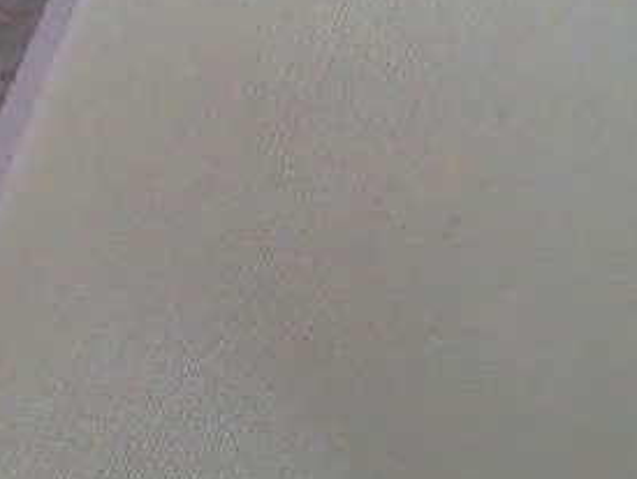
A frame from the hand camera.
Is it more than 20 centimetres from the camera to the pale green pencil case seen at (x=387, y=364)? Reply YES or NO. NO
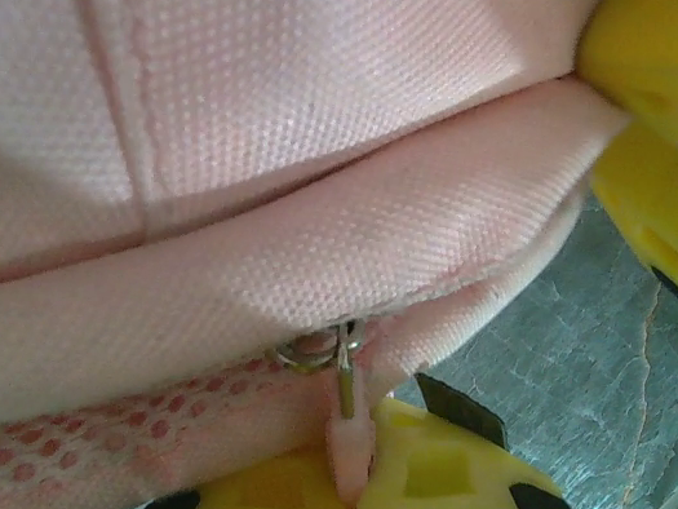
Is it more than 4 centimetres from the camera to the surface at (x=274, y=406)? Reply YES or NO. YES
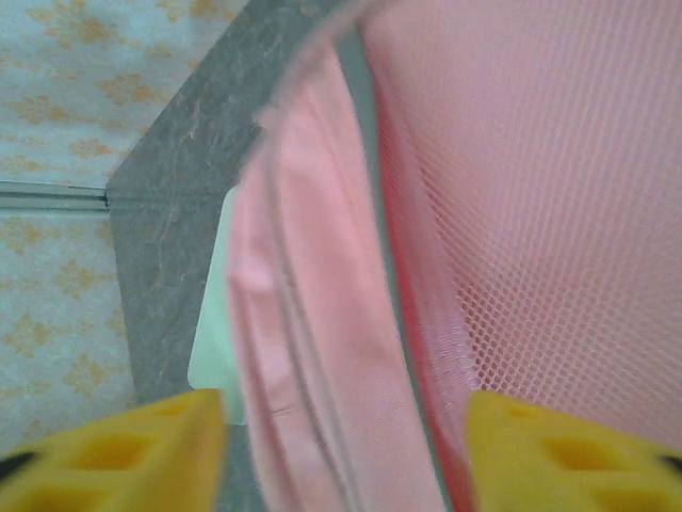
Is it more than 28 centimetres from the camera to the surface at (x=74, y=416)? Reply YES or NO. YES
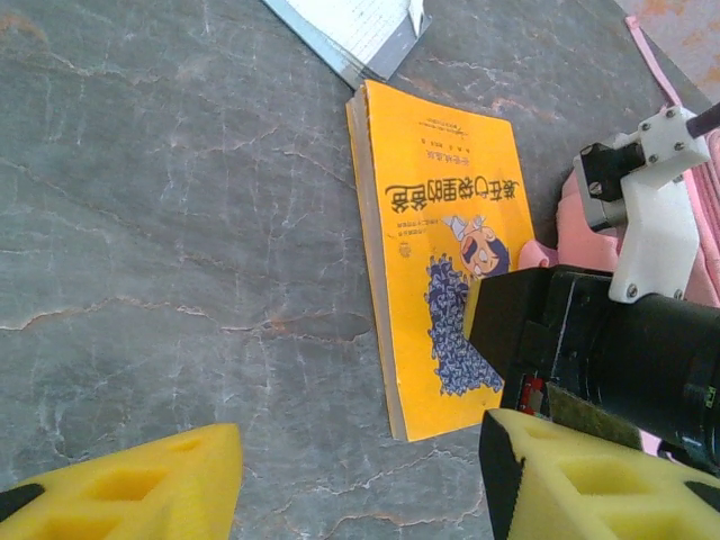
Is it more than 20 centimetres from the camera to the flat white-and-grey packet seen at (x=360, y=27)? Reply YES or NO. YES
